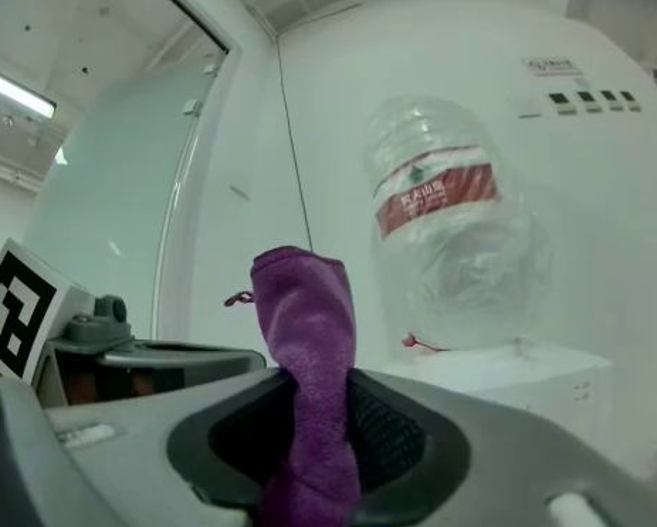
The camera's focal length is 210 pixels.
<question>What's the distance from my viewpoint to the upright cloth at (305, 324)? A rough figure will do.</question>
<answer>10 cm</answer>
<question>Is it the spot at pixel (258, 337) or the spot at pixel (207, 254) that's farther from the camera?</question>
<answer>the spot at pixel (258, 337)</answer>
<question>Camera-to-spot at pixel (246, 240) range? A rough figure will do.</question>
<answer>72 cm</answer>
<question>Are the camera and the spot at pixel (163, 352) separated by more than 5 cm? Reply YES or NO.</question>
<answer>YES</answer>
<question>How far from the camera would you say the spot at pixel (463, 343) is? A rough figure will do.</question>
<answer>26 cm</answer>
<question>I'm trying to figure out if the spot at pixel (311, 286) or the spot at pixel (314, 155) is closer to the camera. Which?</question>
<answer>the spot at pixel (311, 286)</answer>
